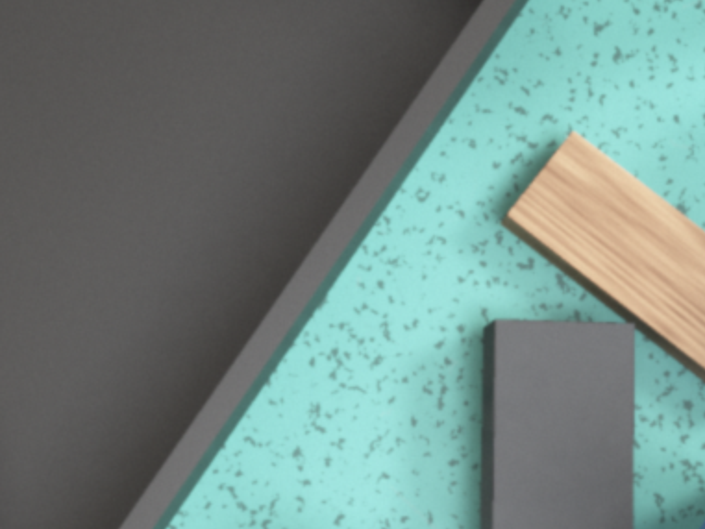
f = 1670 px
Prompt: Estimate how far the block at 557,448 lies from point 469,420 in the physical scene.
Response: 3.4 cm

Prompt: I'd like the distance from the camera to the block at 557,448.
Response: 44.4 cm

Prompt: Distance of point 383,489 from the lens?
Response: 46.7 cm

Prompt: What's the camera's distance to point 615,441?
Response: 44.5 cm

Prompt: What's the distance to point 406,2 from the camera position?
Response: 48.2 cm

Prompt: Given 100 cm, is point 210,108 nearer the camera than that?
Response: yes

